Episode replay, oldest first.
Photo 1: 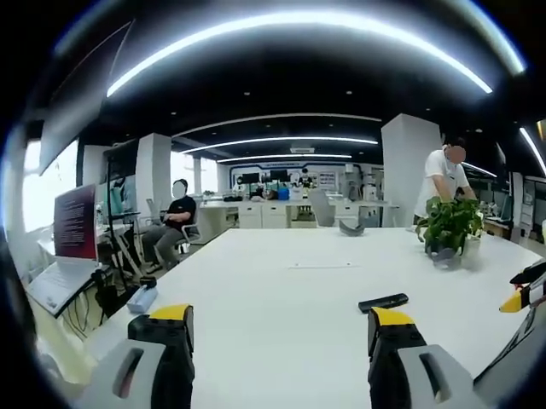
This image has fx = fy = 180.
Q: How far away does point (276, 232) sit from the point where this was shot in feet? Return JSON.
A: {"estimate_ft": 3.7}
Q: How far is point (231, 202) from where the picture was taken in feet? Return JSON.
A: {"estimate_ft": 9.0}
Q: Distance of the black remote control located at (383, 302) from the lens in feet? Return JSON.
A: {"estimate_ft": 1.2}
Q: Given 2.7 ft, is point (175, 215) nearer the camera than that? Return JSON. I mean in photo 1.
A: {"estimate": false}
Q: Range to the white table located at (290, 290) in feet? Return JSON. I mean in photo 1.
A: {"estimate_ft": 1.6}
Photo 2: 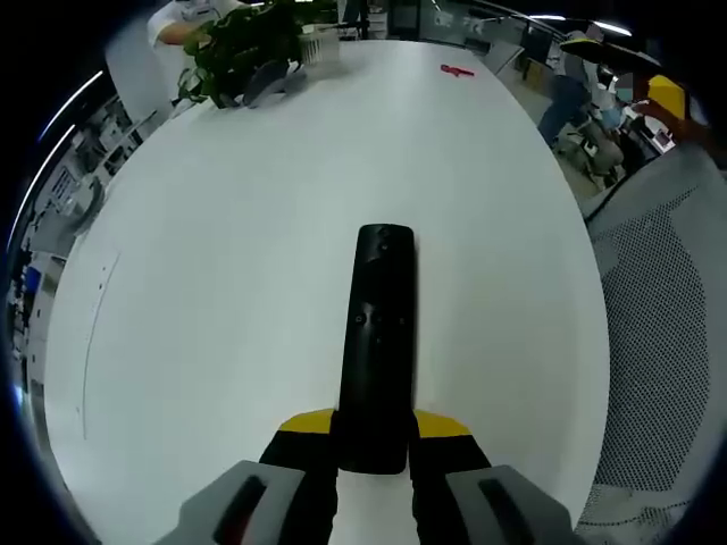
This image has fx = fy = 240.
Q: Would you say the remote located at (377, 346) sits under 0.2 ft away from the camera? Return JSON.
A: {"estimate": false}
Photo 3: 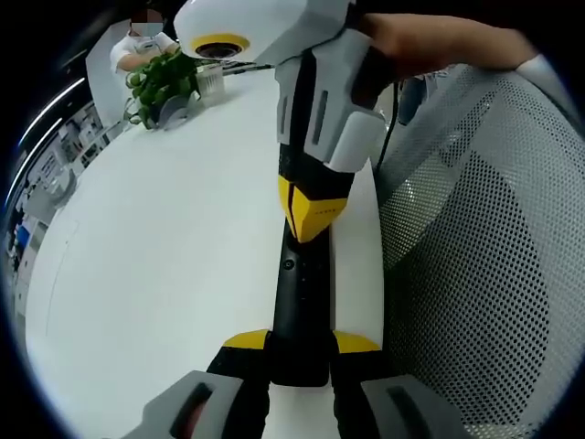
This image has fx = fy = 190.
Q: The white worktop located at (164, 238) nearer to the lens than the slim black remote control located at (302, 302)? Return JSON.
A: {"estimate": false}
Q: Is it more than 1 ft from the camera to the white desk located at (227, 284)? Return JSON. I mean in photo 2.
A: {"estimate": false}
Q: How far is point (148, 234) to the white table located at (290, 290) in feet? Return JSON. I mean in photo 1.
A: {"estimate_ft": 5.9}
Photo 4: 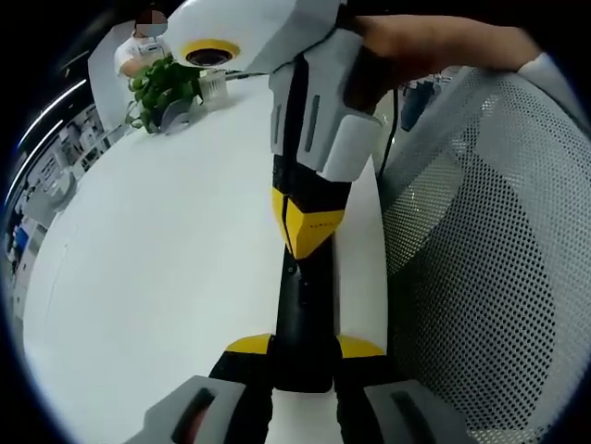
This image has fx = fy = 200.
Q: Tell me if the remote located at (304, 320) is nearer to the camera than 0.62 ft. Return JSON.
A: {"estimate": true}
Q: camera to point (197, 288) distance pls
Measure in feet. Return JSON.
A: {"estimate_ft": 0.5}
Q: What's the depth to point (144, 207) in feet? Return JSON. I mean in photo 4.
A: {"estimate_ft": 0.7}
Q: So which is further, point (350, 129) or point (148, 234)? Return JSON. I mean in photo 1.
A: {"estimate": "point (350, 129)"}
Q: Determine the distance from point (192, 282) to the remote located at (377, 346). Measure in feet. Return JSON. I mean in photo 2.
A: {"estimate_ft": 0.5}
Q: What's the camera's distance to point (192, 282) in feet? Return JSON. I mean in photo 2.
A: {"estimate_ft": 0.5}
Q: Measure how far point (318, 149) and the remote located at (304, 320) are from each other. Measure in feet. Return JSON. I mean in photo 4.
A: {"estimate_ft": 0.3}
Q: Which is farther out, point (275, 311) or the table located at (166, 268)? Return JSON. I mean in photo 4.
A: {"estimate": "table located at (166, 268)"}
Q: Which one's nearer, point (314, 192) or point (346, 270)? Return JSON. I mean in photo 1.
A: {"estimate": "point (346, 270)"}
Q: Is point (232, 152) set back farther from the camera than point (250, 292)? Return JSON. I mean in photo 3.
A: {"estimate": true}
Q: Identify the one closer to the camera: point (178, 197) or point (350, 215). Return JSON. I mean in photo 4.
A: {"estimate": "point (350, 215)"}
